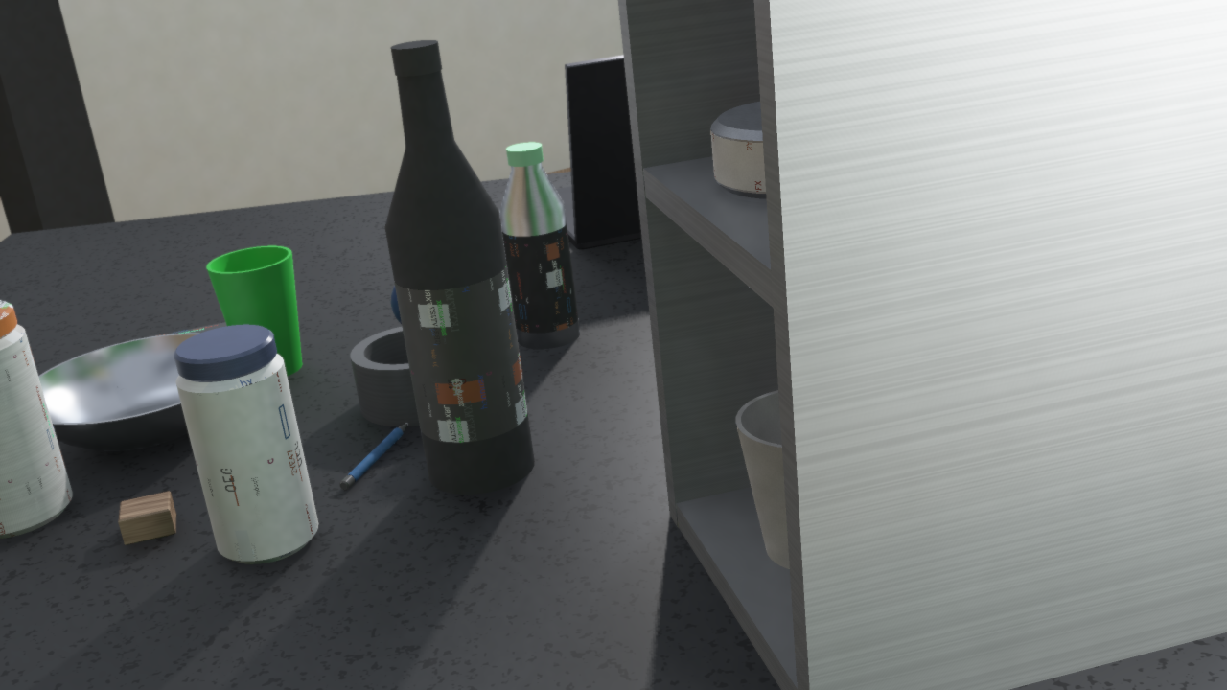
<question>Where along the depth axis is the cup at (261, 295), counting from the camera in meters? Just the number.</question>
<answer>1.100</answer>
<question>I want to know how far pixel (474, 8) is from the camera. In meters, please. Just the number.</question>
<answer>3.967</answer>
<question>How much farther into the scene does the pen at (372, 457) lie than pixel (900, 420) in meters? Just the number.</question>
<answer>0.377</answer>
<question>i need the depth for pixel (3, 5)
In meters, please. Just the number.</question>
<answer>2.004</answer>
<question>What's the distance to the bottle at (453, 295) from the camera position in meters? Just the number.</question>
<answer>0.847</answer>
